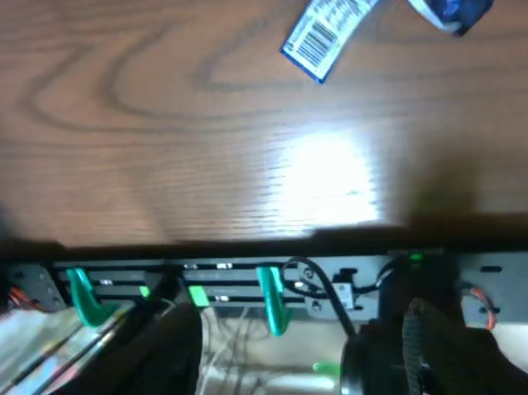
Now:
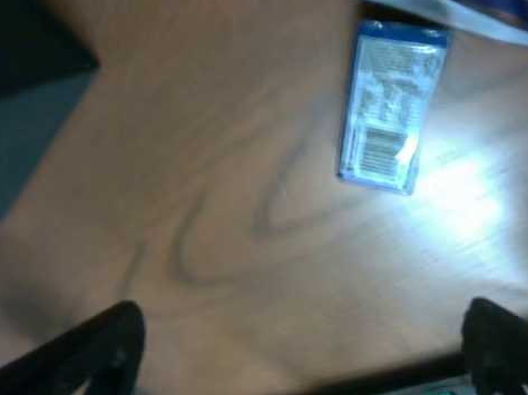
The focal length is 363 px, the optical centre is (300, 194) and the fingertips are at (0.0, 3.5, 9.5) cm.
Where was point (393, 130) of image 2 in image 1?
[330, 31]
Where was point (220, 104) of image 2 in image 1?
out of view
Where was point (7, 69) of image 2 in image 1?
out of view
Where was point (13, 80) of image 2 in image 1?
out of view
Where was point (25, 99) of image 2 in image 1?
out of view
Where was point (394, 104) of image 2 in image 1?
[339, 12]
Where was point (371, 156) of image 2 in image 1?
[308, 45]
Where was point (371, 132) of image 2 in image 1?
[316, 27]
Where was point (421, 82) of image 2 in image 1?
[360, 5]
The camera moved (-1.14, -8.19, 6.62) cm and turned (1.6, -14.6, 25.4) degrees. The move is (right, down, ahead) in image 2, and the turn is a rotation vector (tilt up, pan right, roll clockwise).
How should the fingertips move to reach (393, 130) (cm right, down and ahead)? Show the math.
Same point in image 1: (330, 31)
Lens distortion: small
With the camera's turn undone = (330, 31) rotated by (-1.6, 14.6, -25.4) degrees = (349, 21)
Shift in y = 21 − 130 = -109 px
Pixels from centre = 21 − 194 = -173 px
Depth = (focal length × move down − pixels from centre × move ahead) / shift = (363 × (-8.19) − (-173) × 6.62) / (-109) = (-2972.97 − (-1145.26)) / (-109) = -1827.71 / (-109) = 16.8 cm
Right of the camera = (x − centre x) × depth / focal length = (393 − 300) × 16.8 / 363 = 4.3 cm
Down from the camera = (y − centre y) × depth / focal length = (130 − 194) × 16.8 / 363 = -3.0 cm
From the fingertips = (right, down, depth) − fingertips = (4.3, -3.0, 16.8) − (0.0, 3.5, 9.5) = (4.3, -6.5, 7.3) cm
Would the fingertips close on that exact spot? no
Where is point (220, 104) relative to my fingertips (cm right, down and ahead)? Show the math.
Same point in image 1: out of view, so can't triangulate
Estimated depth ≈ 20.7 cm
Right of the camera = (x − centre x) × depth / focal length = (220 − 300) × 20.7 / 363 = -4.6 cm
Down from the camera = (y − centre y) × depth / focal length = (104 − 194) × 20.7 / 363 = -5.1 cm
From the fingertips = (right, down, depth) − fingertips = (-4.6, -5.1, 20.7) − (0.0, 3.5, 9.5) = (-4.6, -8.6, 11.2) cm
Would the fingertips close on that exact spot? no
